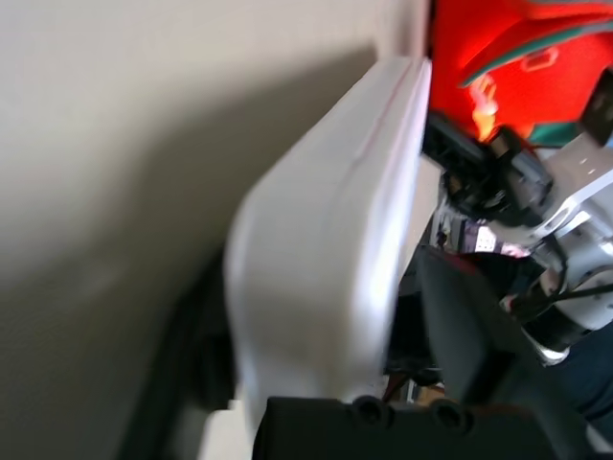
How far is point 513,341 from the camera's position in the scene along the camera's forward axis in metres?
0.09
